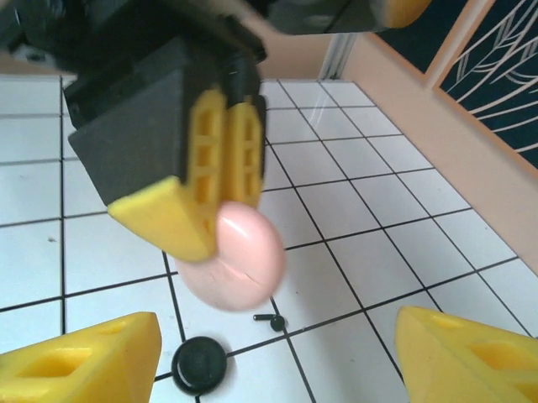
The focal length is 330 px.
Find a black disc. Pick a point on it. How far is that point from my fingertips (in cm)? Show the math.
Where the fingertips would meet: pixel (276, 327), depth ≈ 9.3 cm
Black disc: pixel (198, 361), depth ≈ 29.0 cm
Ahead = object depth - fingertip depth = 29.0 - 9.3 = 19.7 cm
Right of the fingertips ≈ -6.4 cm
Down from the fingertips ≈ 10.3 cm
Straight-line distance = √(ahead² + right² + down²) = √(19.7² + (-6.4)² + 10.3²) = 23.1 cm
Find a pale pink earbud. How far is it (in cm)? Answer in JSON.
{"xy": [238, 280], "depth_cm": 13.0}
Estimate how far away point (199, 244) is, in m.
0.120
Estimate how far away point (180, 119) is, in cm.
10.4
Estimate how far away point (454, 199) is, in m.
0.562
